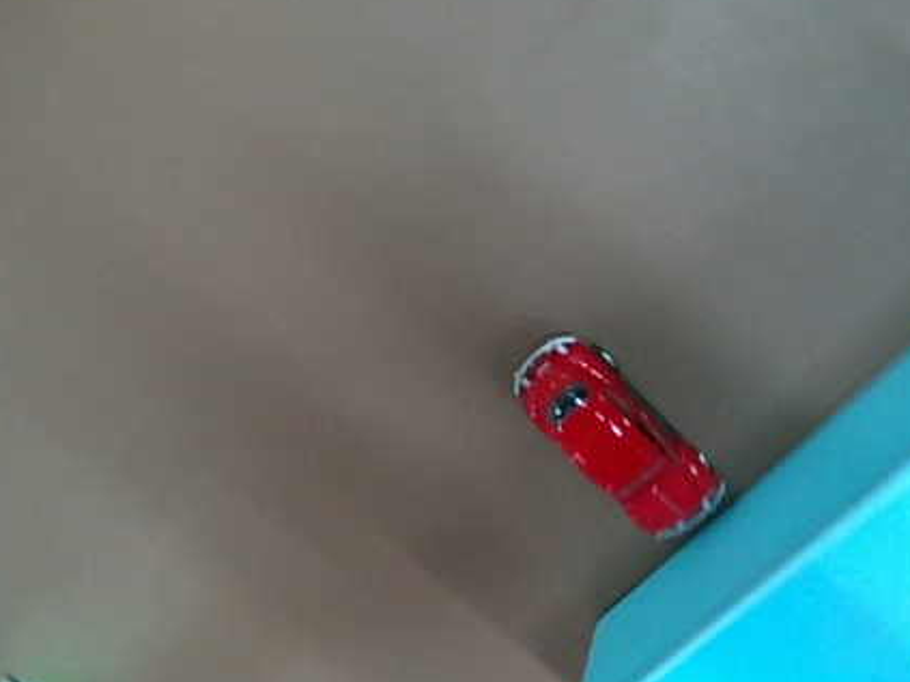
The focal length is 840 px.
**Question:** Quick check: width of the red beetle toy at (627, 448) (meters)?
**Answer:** About 0.045 m.

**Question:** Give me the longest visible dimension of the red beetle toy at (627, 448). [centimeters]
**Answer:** About 11.4 cm.

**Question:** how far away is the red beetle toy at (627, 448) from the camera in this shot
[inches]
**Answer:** About 15.3 in.

